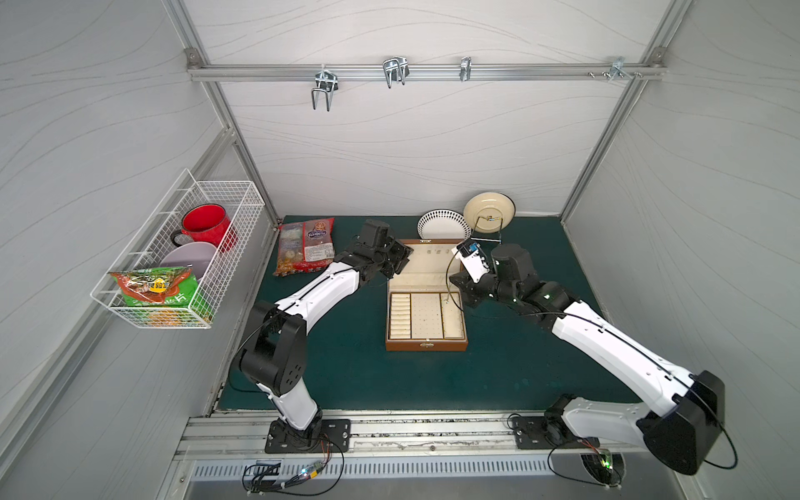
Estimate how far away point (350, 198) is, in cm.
120.0
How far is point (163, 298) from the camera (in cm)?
54.4
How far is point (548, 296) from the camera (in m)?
0.545
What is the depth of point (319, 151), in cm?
104.0
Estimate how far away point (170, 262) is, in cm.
63.6
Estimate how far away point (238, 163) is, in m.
1.022
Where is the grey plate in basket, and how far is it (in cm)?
(199, 256), 65.2 cm
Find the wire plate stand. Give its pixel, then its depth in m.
(471, 237), 1.136 m
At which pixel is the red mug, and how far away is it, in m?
(206, 222), 0.663 m
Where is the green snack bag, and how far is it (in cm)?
(170, 295), 54.5 cm
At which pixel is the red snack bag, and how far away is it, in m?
(308, 245), 1.094 m
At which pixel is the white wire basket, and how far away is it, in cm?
(177, 272), 55.8 cm
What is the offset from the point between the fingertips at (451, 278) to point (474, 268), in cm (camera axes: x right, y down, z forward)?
3.8, -3.1, -9.9
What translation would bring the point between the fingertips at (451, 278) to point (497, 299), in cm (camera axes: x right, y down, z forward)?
8.3, 3.4, -11.5
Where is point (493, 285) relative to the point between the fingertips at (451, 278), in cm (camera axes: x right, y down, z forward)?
7.2, 0.1, -12.8
